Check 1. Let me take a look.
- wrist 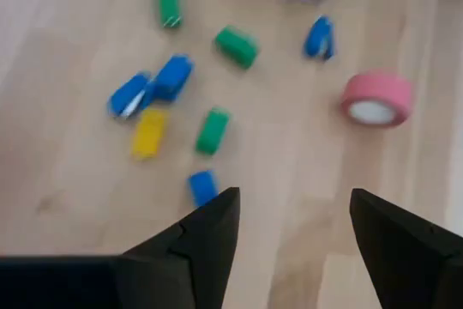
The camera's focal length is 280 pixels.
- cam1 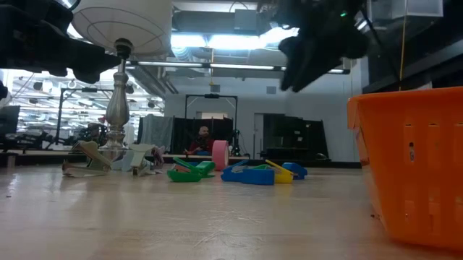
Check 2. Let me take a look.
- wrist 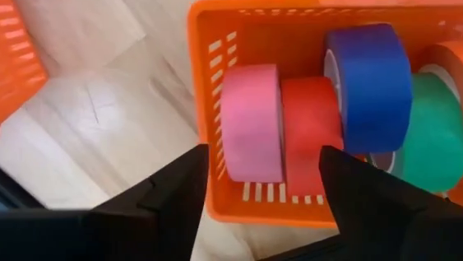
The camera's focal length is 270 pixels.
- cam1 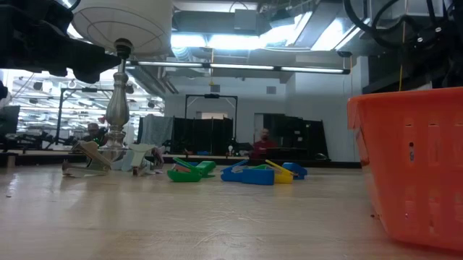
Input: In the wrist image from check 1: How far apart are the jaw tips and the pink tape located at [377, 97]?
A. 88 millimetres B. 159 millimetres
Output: B
